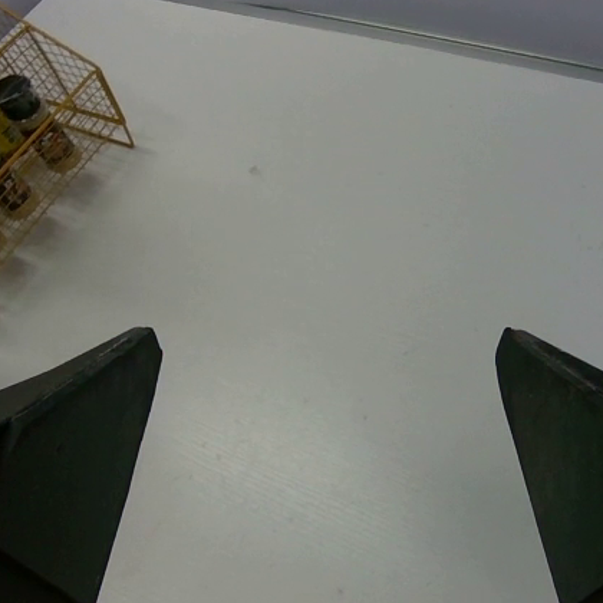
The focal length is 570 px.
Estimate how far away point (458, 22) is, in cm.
74.3
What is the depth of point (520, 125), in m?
0.64
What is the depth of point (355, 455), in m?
0.46
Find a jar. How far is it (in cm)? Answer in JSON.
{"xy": [15, 94], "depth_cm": 53.3}
